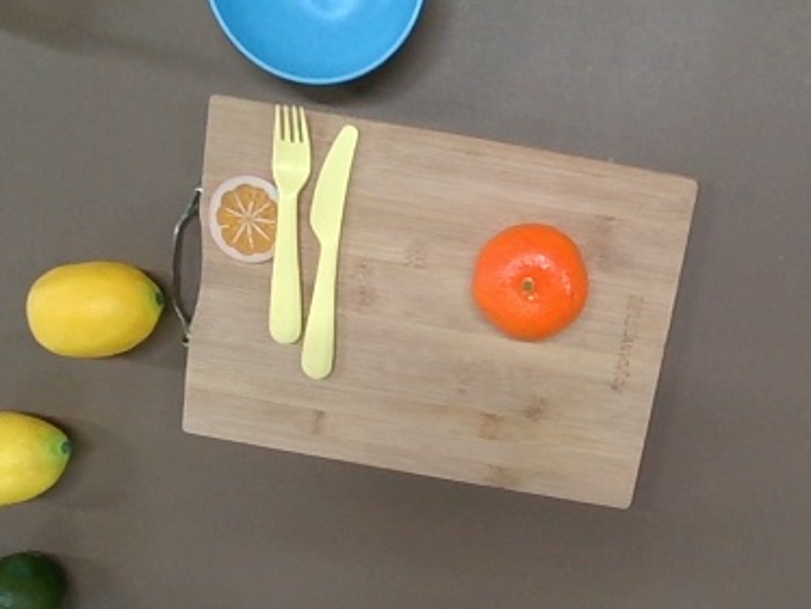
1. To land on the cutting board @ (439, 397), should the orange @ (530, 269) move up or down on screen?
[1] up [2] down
2
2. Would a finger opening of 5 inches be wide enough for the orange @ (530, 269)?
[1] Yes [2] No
1
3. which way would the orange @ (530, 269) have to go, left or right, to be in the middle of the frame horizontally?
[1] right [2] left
2
